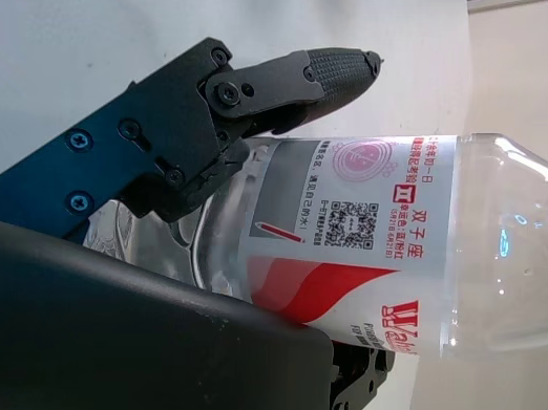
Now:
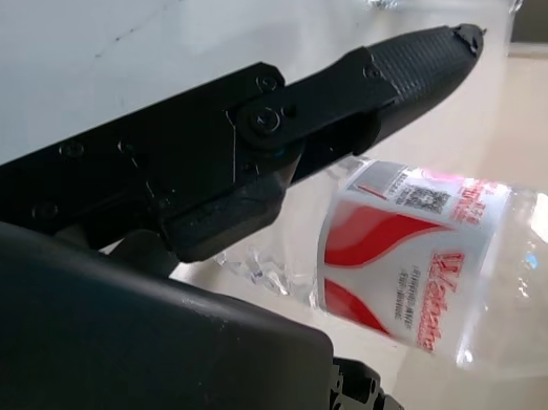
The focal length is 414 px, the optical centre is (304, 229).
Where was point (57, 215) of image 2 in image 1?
on the gripper
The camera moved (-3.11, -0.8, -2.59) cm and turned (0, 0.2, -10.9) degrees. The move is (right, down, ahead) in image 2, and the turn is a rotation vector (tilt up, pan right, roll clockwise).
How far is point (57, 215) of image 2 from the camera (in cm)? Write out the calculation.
Same point in image 1: it moves with the camera, so can't triangulate
Estimated depth ≈ 6.7 cm
